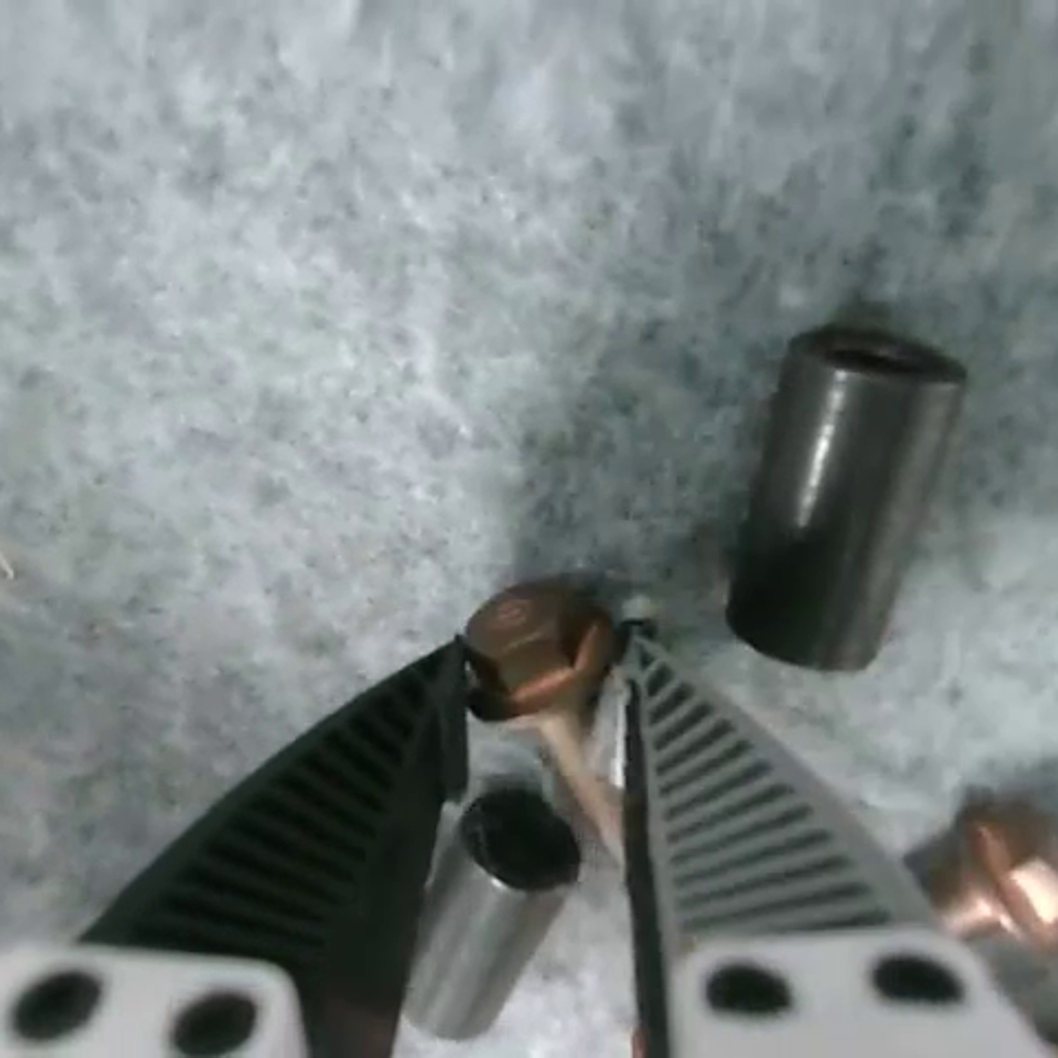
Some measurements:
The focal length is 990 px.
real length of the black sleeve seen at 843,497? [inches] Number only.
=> 1.5
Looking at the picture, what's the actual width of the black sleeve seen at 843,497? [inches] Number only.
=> 0.7
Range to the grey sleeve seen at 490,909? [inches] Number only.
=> 5.2
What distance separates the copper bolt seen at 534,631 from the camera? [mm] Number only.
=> 115
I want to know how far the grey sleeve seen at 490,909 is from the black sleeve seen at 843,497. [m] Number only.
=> 0.072
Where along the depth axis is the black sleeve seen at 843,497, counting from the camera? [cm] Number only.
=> 10.3
